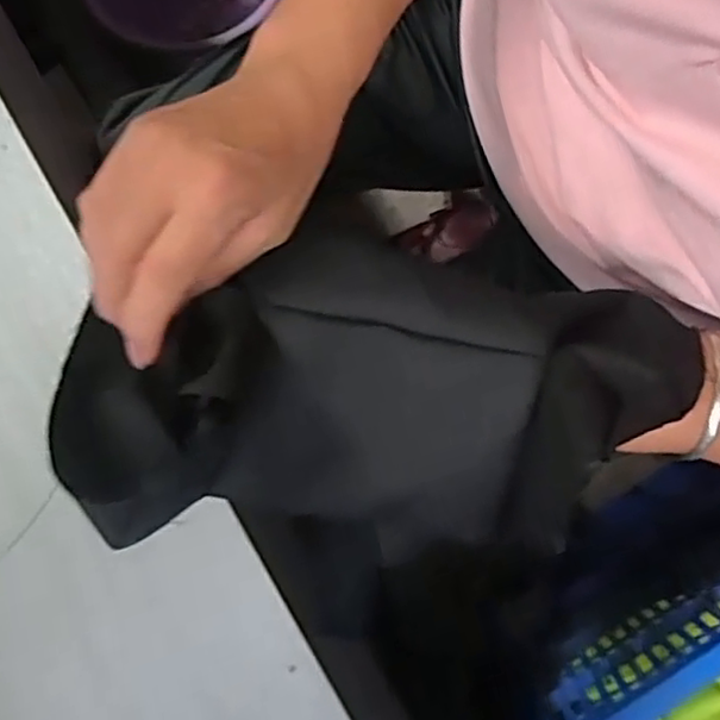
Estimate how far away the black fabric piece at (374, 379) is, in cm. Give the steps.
Endpoints: (56, 387), (703, 383)
Physical size: about 28.4 cm
Size in pixels = sqrt((703 - 56)^2 + (387 - 383)^2) = 647 px
Focal length: about 770 px
Distance = focal length * physical size / size in pixels = 770 * 28.4 / 647 = 33.8 cm
